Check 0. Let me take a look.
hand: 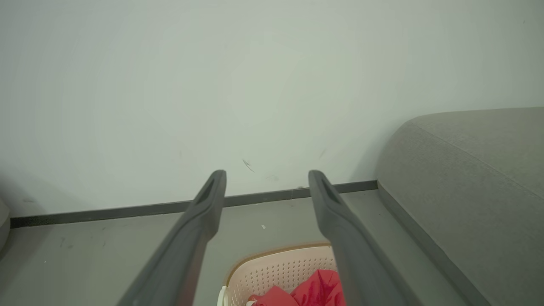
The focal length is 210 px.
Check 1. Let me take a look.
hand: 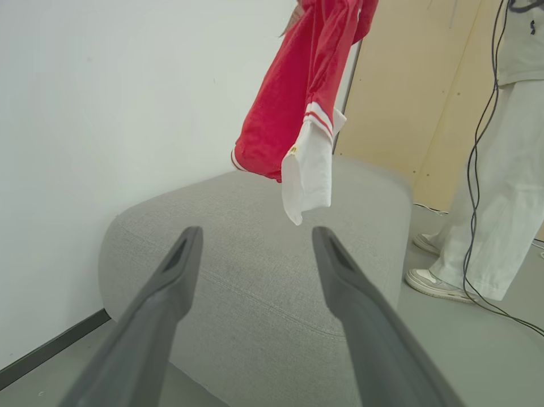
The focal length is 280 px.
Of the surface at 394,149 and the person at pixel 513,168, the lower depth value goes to the person at pixel 513,168.
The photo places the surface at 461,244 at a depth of 947 mm.
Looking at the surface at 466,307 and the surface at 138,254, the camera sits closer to the surface at 138,254.
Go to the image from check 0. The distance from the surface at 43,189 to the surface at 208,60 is 680 mm.
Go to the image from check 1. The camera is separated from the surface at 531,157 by 783 mm.
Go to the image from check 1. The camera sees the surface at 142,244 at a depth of 487 mm.
